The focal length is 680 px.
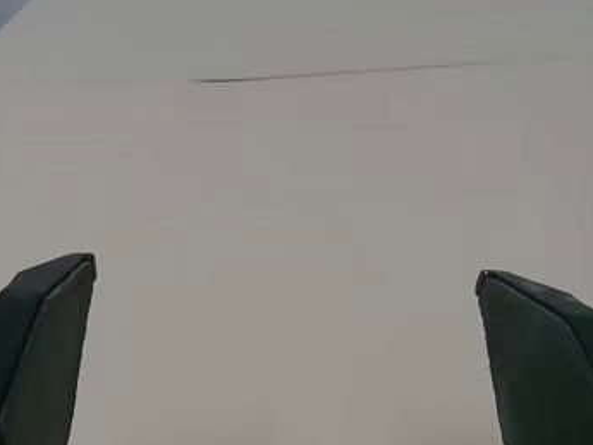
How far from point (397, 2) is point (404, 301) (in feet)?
0.932

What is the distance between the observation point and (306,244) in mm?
257

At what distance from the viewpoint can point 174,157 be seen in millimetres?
327

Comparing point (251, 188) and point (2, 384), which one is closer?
point (2, 384)

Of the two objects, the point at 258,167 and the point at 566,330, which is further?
the point at 258,167

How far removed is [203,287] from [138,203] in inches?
2.86

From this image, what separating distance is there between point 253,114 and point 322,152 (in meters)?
0.058

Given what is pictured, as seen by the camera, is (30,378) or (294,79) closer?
(30,378)

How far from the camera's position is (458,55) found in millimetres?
373

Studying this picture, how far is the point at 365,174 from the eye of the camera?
29.1 centimetres

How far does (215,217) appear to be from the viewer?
280 mm

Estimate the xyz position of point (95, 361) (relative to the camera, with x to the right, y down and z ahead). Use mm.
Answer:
(-67, 46, 220)

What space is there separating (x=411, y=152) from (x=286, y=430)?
0.152 m

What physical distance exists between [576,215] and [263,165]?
13.1 cm

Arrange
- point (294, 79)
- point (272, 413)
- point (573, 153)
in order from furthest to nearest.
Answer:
point (294, 79), point (573, 153), point (272, 413)

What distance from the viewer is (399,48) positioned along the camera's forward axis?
1.281 ft

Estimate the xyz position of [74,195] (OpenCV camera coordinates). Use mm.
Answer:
(-103, -13, 310)

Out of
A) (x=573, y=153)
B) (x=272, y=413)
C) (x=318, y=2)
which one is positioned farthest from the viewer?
(x=318, y=2)

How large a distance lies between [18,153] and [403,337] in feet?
0.791

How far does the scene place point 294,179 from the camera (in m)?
0.296

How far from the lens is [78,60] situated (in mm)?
455

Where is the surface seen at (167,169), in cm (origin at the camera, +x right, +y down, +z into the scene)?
(-6.1, -2.5, 31.8)

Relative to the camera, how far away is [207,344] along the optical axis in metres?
0.219
